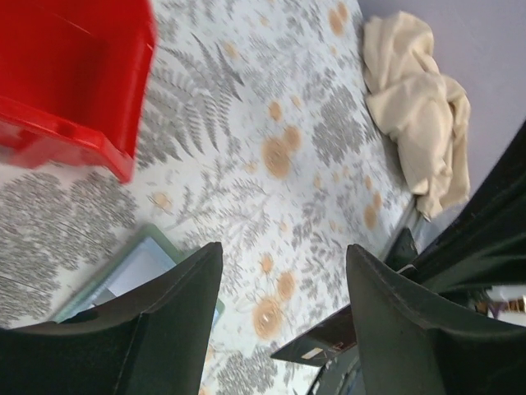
Along where the gripper points, the separation between its tips and the red bin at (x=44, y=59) is 14 cm.
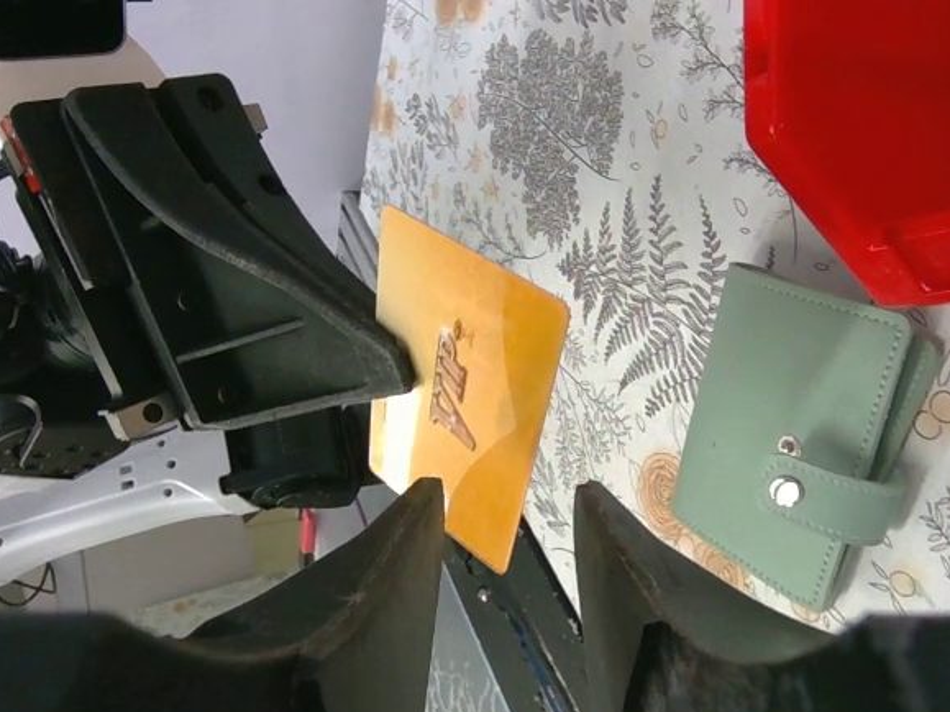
Along where the gripper points, the separation between its tips and the yellow-tan card is 3 cm.
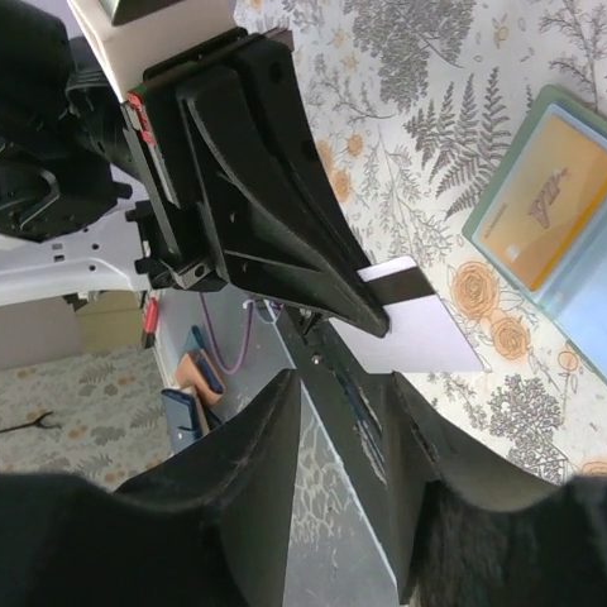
Along where the gripper points, the separation between its tips and the yellow card is 16 cm.
